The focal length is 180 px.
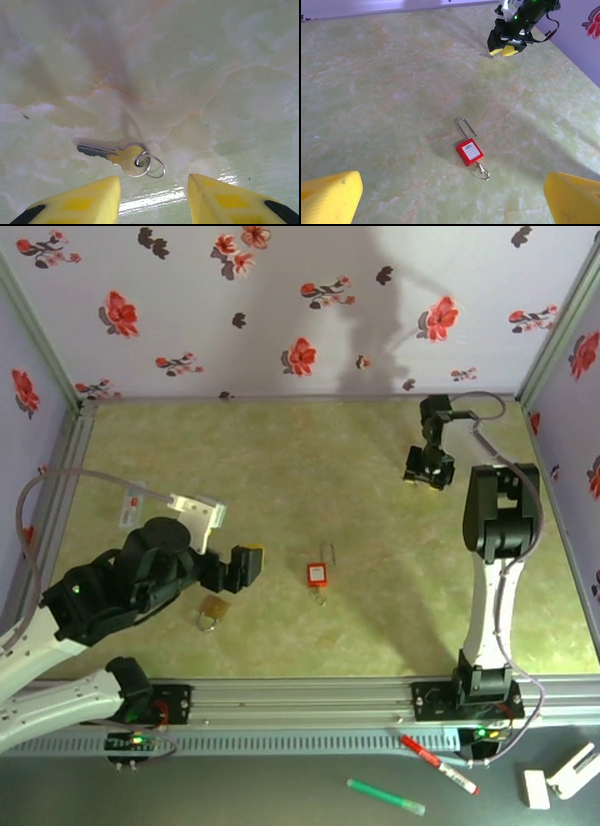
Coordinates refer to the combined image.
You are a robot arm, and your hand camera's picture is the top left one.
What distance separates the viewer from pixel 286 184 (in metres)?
0.105

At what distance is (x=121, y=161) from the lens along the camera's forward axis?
4.22 inches

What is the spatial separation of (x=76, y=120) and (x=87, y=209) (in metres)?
0.053

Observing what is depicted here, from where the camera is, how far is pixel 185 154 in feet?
0.341

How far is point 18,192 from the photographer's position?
0.119 metres

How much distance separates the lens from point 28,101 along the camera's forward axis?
0.335ft

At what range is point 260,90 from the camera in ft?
0.302

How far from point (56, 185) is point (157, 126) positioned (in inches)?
3.02

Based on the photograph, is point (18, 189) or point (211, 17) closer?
point (211, 17)

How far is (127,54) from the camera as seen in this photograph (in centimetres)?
9.2

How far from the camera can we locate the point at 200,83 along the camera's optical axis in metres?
0.093

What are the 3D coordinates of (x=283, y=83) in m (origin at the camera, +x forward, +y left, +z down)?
(0.090, -0.066, -0.015)

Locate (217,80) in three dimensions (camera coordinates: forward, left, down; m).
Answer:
(0.092, -0.034, -0.016)

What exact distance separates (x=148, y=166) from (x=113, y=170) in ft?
0.071

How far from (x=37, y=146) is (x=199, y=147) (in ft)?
0.316

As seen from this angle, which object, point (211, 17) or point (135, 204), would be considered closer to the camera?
point (211, 17)

